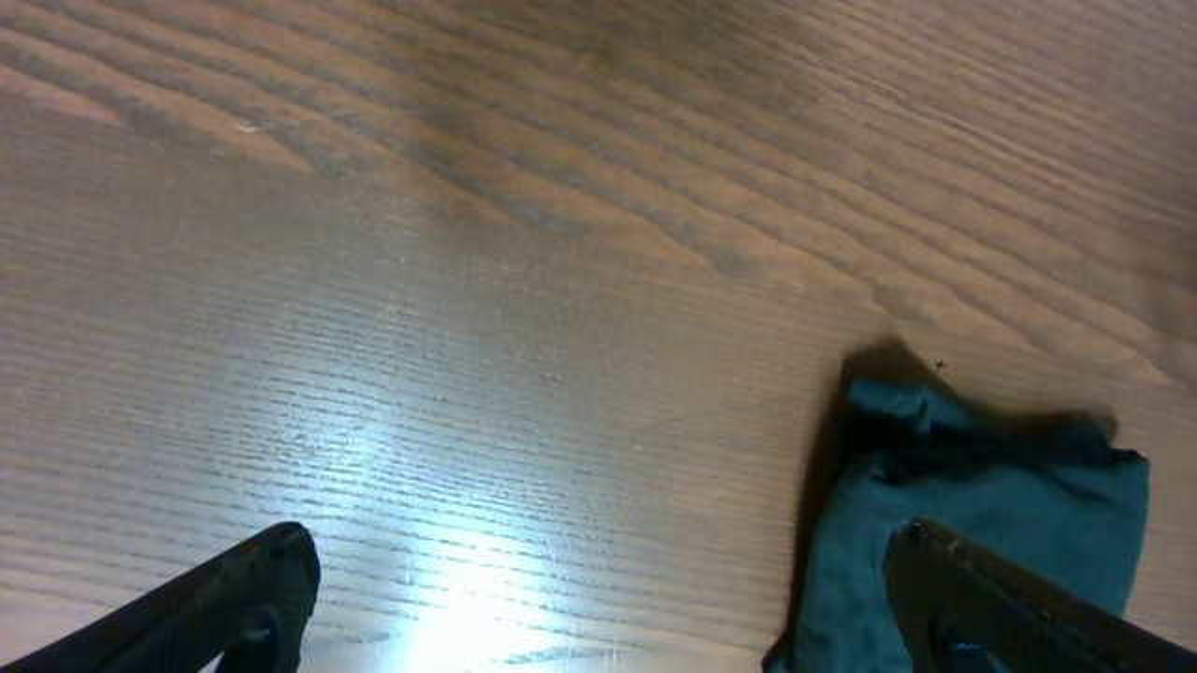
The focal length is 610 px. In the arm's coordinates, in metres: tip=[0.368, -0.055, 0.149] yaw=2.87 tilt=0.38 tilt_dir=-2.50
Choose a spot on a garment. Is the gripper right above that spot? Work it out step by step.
Garment: at (1020, 479)
Spot straight below the gripper: (506, 360)
Offset right in the image ≈ 0.221 m
Offset up in the image ≈ -0.054 m
Image right, in the arm's axes = (cos(yaw), sin(yaw)) = (cos(2.87), sin(2.87)) = (-0.963, 0.268)
Image up, in the arm's axes = (-sin(yaw), cos(yaw)) = (-0.268, -0.963)
Move = offset right × image right + offset up × image up = 0.221 × (-0.963, 0.268) + (-0.054) × (-0.268, -0.963) = (-0.198, 0.111) m
New position = tip + move = (0.368, -0.055) + (-0.198, 0.111) = (0.170, 0.056) m
Length of the move = √((-0.198)² + 0.111²) = 0.227 m
Lined up (within 0.02 m)? 0.227 ≥ 0.02, so no
